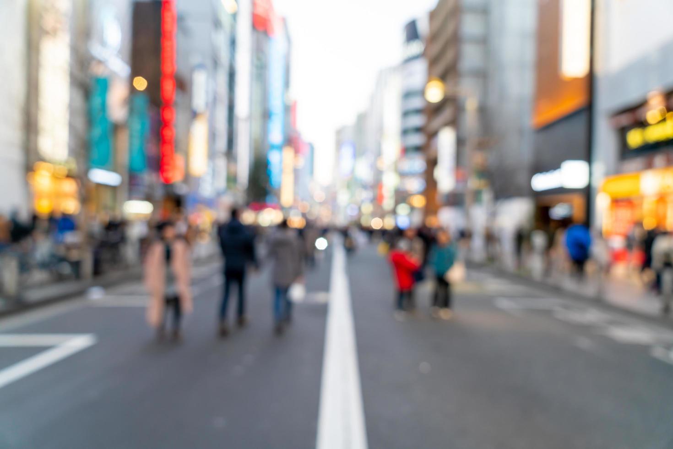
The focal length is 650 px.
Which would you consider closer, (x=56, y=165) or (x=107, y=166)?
(x=56, y=165)

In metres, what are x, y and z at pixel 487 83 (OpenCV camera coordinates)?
(13.63, -12.76, 58.62)

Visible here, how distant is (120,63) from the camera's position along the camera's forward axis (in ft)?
115

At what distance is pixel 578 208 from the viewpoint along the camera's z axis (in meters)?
30.4

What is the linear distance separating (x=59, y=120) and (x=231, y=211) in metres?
14.0

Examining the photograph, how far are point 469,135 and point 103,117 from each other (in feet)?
59.1

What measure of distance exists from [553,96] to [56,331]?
29.2 metres

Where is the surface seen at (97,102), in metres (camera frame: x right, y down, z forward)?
(-10.02, -5.12, 27.22)

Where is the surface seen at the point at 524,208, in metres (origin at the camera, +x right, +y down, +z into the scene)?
(10.85, -0.91, 37.38)

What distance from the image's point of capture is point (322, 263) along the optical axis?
29.1m

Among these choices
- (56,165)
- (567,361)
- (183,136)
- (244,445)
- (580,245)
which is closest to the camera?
(244,445)

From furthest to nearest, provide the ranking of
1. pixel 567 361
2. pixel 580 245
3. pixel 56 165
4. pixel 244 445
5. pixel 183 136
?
pixel 183 136
pixel 56 165
pixel 580 245
pixel 567 361
pixel 244 445

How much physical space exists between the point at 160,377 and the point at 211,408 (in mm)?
1383

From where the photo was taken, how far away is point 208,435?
4.79 meters

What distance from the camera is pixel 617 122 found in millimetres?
26016

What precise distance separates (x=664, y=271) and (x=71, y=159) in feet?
75.3

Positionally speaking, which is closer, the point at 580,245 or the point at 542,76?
the point at 580,245

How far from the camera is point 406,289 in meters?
12.2

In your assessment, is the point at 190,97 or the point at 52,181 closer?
the point at 52,181

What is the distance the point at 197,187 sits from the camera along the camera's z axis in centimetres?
5678

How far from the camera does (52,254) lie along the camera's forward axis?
16641 mm

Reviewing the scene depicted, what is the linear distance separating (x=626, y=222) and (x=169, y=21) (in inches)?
1220

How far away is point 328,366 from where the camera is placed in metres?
7.41
